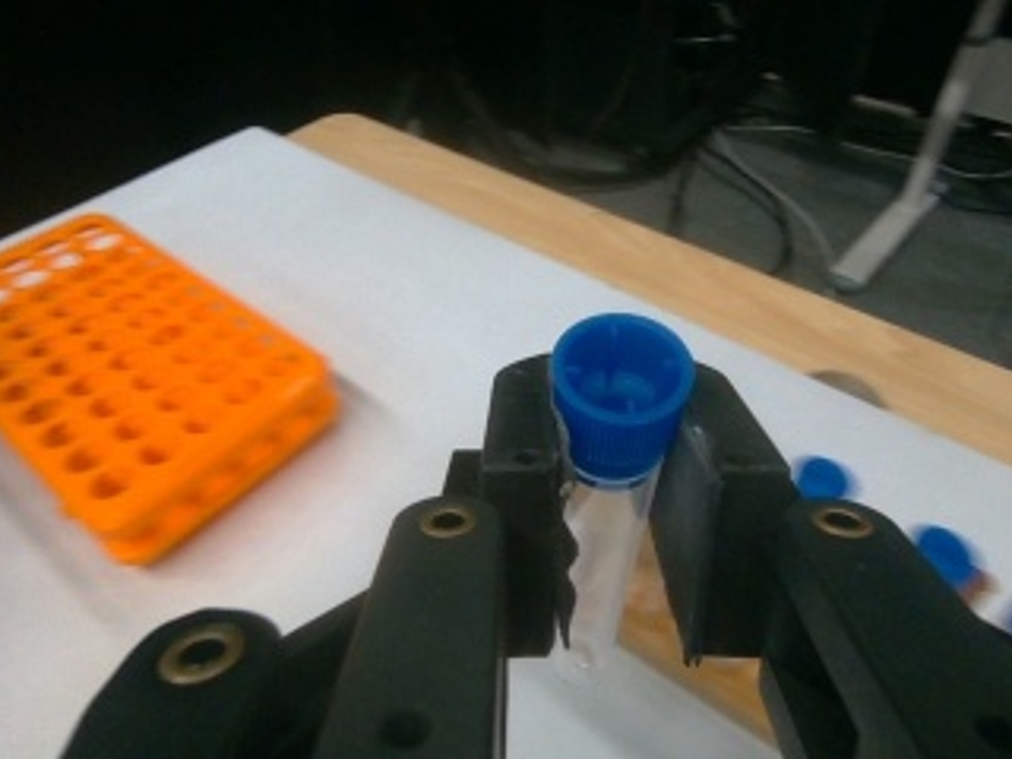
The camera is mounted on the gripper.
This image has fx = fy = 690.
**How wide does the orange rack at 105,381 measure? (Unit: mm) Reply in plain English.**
The span of the orange rack at 105,381 from edge to edge is 125 mm.

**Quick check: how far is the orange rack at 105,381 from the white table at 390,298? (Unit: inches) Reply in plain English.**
From the orange rack at 105,381 to the white table at 390,298 it is 6.7 in.

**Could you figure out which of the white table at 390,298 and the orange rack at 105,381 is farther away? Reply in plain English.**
Ranking the white table at 390,298 and the orange rack at 105,381 by depth, the farther comes out as the white table.

